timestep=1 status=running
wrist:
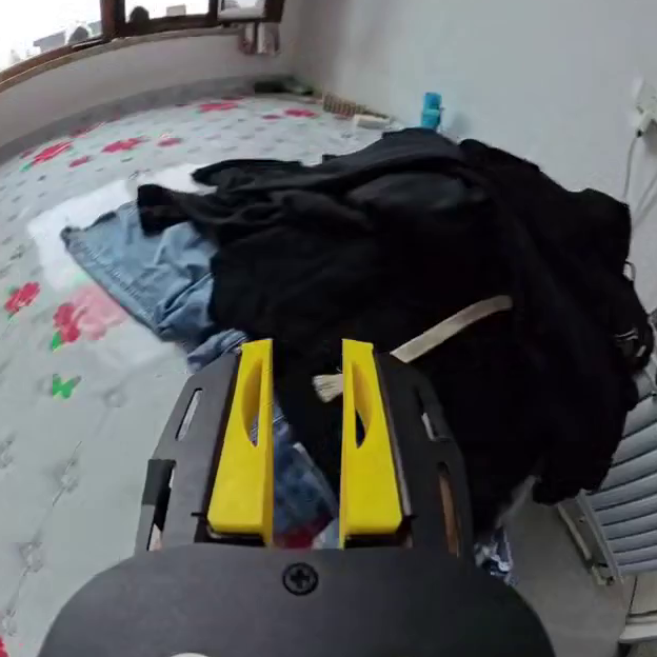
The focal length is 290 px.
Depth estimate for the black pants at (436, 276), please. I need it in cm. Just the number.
29.5
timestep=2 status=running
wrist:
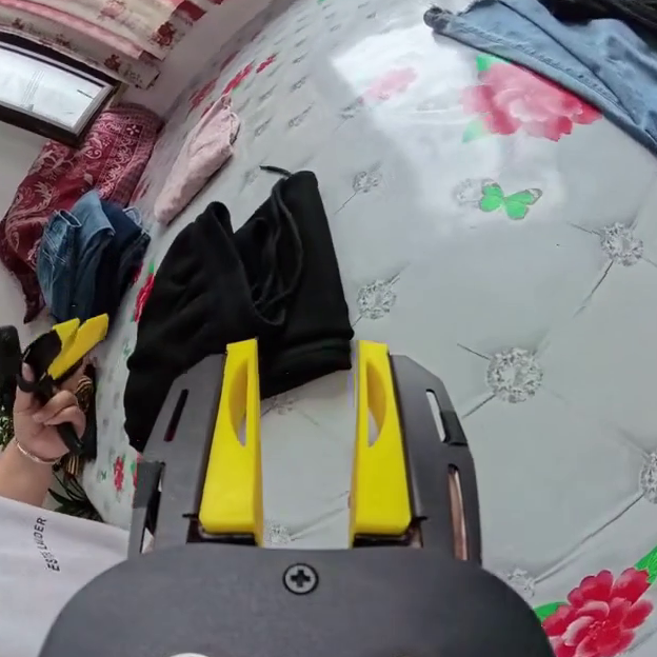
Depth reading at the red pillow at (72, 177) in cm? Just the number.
103.4
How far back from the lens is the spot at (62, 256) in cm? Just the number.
56.4
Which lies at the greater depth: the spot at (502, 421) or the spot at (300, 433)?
spot at (300, 433)
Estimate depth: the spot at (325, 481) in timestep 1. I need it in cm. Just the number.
25.9
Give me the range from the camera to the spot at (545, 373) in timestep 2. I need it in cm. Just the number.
15.6
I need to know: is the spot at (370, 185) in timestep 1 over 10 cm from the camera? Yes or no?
Yes
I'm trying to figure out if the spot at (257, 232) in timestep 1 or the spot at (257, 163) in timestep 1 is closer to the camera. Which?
spot at (257, 232) in timestep 1
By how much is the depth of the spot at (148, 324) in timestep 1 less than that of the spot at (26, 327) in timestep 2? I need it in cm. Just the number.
73.6
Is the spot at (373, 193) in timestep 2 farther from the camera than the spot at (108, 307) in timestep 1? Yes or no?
No
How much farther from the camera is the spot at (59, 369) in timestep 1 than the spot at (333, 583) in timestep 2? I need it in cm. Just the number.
26.5
